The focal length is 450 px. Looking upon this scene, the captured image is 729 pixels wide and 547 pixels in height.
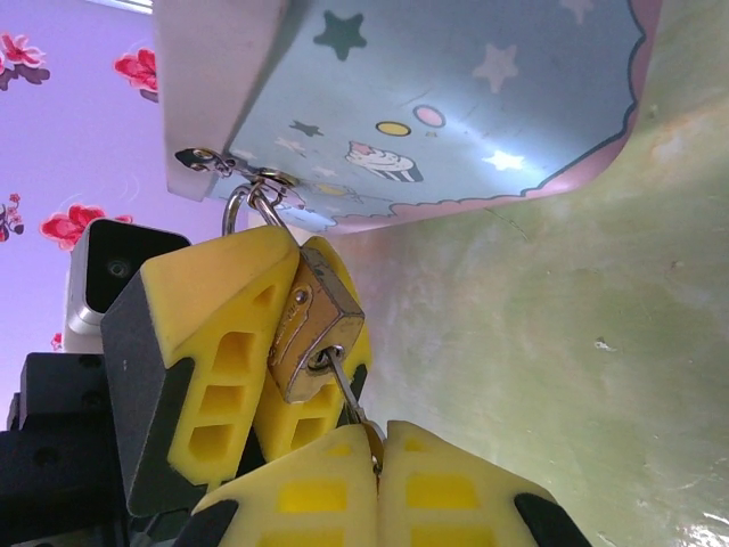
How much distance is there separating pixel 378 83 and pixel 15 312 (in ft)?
2.392

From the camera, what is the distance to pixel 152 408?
0.314 feet

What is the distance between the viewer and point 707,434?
88mm

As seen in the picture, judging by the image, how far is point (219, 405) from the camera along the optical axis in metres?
0.106

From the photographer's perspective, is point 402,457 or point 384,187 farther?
point 384,187

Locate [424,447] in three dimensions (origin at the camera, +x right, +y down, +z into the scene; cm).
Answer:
(1.0, 3.1, 7.9)

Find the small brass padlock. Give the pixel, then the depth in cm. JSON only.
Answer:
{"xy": [310, 325], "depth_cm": 10.2}

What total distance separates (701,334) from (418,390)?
0.391ft

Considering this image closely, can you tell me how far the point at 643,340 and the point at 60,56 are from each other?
844 millimetres

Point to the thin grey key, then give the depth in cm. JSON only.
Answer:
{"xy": [343, 383], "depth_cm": 10.9}

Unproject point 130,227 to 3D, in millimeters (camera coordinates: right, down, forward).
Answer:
(-96, -19, 179)

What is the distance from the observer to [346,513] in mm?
61

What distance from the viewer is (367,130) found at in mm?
88

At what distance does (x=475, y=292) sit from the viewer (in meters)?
0.158

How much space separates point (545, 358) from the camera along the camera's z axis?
0.418ft

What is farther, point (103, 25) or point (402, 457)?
point (103, 25)

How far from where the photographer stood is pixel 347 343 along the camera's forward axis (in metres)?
0.106

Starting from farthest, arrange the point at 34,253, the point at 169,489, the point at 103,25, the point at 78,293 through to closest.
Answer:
the point at 103,25
the point at 34,253
the point at 78,293
the point at 169,489
